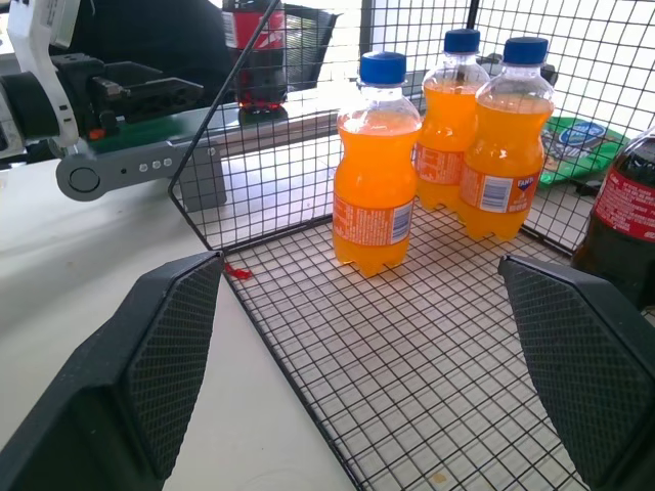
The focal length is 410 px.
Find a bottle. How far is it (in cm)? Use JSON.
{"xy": [379, 128], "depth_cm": 26.6}
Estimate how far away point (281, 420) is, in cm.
22.5
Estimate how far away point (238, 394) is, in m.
0.240
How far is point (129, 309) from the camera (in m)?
0.068
